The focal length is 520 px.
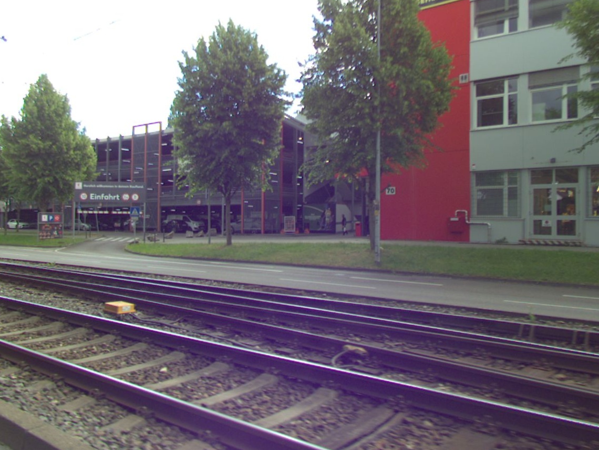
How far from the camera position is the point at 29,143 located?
37072 millimetres

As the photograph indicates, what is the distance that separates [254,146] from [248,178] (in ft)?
5.50

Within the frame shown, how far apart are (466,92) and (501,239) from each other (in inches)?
293

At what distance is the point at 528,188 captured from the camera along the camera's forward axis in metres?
26.3

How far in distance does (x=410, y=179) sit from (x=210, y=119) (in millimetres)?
11348

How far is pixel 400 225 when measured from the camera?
1169 inches

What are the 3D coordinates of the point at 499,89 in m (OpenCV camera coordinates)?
(10.69, -7.08, 29.03)

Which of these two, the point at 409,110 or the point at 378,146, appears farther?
the point at 378,146

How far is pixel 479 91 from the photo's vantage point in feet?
95.5

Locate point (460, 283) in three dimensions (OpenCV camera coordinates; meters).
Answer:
(4.95, 1.74, 16.86)

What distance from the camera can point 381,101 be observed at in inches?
820

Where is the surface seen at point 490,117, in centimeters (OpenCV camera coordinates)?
(1133, -624, 3222)

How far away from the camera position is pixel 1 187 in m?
39.3

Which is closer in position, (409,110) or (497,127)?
(409,110)

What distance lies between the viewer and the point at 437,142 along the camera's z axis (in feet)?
93.5

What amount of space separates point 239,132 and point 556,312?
20019 millimetres

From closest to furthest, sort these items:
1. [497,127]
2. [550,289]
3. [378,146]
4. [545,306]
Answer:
1. [545,306]
2. [550,289]
3. [378,146]
4. [497,127]

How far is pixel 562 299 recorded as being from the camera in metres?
12.5

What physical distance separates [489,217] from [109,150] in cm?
4716

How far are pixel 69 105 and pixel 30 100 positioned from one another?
2.87m

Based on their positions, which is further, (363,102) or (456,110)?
(456,110)

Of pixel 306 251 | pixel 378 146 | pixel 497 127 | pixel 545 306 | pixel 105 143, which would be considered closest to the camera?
pixel 545 306

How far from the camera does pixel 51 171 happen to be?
129 feet
